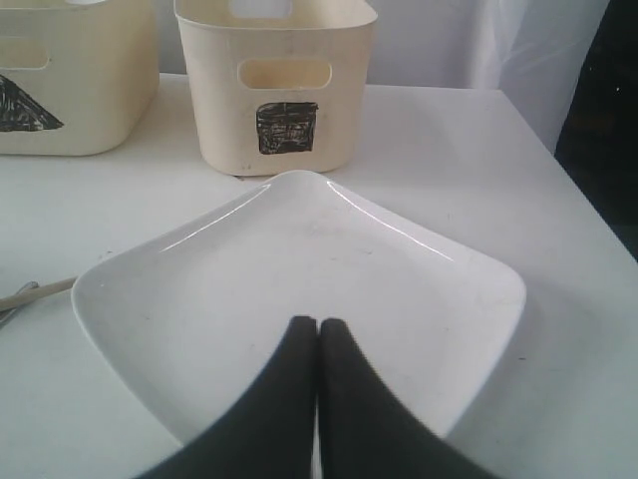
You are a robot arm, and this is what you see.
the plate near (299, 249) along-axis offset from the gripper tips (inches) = 10.7
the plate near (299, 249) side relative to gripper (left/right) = left
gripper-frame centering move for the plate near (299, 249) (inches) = left 0.5, down 3.8
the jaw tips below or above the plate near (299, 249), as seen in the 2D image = below
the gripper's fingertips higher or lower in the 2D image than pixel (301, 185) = lower
